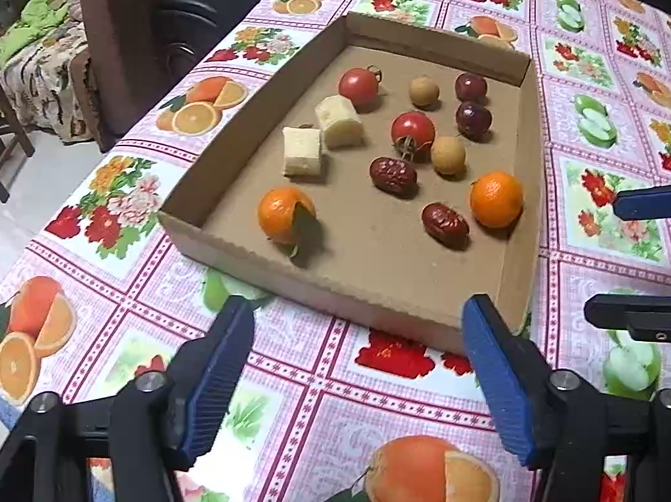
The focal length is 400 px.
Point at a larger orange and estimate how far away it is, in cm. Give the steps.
Pixel: (497, 193)
Endpoints: (496, 170), (496, 228)
Apparent size = 228 - 170 = 58 px
True size ≈ 3.6 cm
Depth = focal length × true size / apparent size = 400 × 3.6 / 58 = 24.8 cm
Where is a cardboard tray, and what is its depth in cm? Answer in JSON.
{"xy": [375, 271], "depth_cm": 22.8}
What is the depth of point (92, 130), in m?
1.359
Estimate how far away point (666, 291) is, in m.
0.221
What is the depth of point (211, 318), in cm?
20.4
